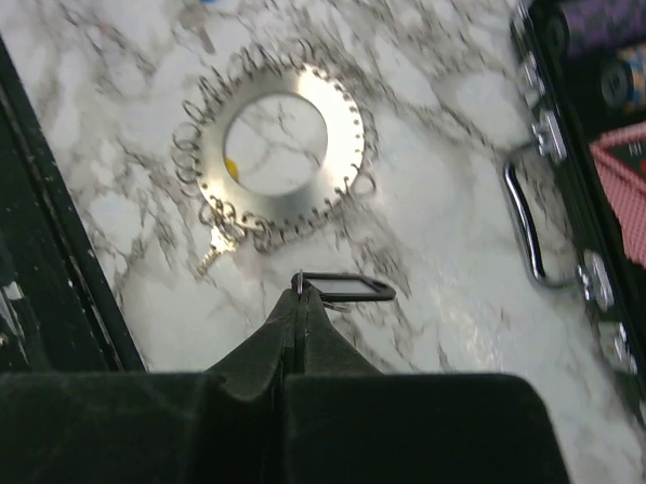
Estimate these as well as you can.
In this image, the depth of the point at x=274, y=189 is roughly 0.334m.
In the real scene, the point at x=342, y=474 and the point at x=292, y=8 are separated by 0.387m, point to point.
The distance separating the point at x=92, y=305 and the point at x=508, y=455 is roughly 0.380m.
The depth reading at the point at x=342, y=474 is 0.029m.
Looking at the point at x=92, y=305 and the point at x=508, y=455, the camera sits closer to the point at x=508, y=455.
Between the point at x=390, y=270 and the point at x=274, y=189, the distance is 0.109m.
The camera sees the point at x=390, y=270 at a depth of 0.312m.
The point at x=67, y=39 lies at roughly 0.384m from the camera.
